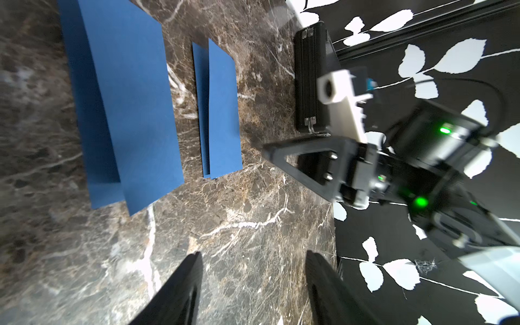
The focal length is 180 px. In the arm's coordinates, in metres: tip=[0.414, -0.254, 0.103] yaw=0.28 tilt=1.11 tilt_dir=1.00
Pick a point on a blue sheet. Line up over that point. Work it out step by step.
Blue sheet: pixel (118, 61)
Spot straight below the gripper: (166, 238)
Offset right in the picture ≈ -0.049 m
Offset up in the picture ≈ 0.105 m
Picture right, in the arm's axes = (cos(yaw), sin(yaw)) = (cos(0.28), sin(0.28)) = (0.961, 0.276)
Picture up, in the arm's axes = (-sin(yaw), cos(yaw)) = (-0.276, 0.961)
Move = offset right · picture right + offset up · picture up = -0.049 · (0.961, 0.276) + 0.105 · (-0.276, 0.961) = (-0.076, 0.087) m
Goal = tip + move = (0.414, -0.254) + (-0.076, 0.087) = (0.338, -0.167) m
Length of the move = √((-0.076)² + 0.087²) = 0.116 m
Lined up already (within 0.02 m)? 0.116 ≥ 0.02, so no
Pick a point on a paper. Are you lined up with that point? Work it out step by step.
Paper: pixel (215, 73)
Spot straight below the gripper: (166, 238)
Offset right in the picture ≈ 0.030 m
Offset up in the picture ≈ 0.140 m
Picture right, in the arm's axes = (cos(yaw), sin(yaw)) = (cos(0.28), sin(0.28)) = (0.961, 0.276)
Picture up, in the arm's axes = (-sin(yaw), cos(yaw)) = (-0.276, 0.961)
Move = offset right · picture right + offset up · picture up = 0.030 · (0.961, 0.276) + 0.140 · (-0.276, 0.961) = (-0.010, 0.143) m
Goal = tip + move = (0.414, -0.254) + (-0.010, 0.143) = (0.404, -0.111) m
Length of the move = √((-0.010)² + 0.143²) = 0.143 m
Lined up (within 0.02 m)? 0.143 ≥ 0.02, so no
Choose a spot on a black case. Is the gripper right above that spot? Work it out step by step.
Black case: pixel (317, 61)
Spot straight below the gripper: (166, 238)
Offset right in the picture ≈ 0.255 m
Offset up in the picture ≈ 0.269 m
Picture right, in the arm's axes = (cos(yaw), sin(yaw)) = (cos(0.28), sin(0.28)) = (0.961, 0.276)
Picture up, in the arm's axes = (-sin(yaw), cos(yaw)) = (-0.276, 0.961)
Move = offset right · picture right + offset up · picture up = 0.255 · (0.961, 0.276) + 0.269 · (-0.276, 0.961) = (0.171, 0.329) m
Goal = tip + move = (0.414, -0.254) + (0.171, 0.329) = (0.585, 0.075) m
Length of the move = √(0.171² + 0.329²) = 0.371 m
Lined up (within 0.02 m)? 0.371 ≥ 0.02, so no
